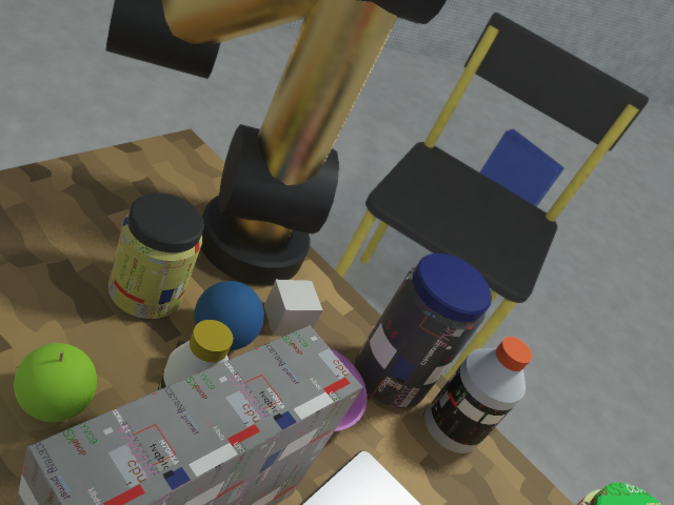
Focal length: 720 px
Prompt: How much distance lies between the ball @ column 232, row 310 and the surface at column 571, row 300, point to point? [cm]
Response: 210.4 centimetres

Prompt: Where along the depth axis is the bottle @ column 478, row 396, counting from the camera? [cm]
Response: 66.5 centimetres

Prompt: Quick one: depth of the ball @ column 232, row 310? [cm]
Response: 65.4 centimetres

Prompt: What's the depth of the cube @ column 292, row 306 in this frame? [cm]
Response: 71.6 centimetres

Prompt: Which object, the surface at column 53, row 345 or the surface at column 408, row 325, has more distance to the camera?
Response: the surface at column 408, row 325

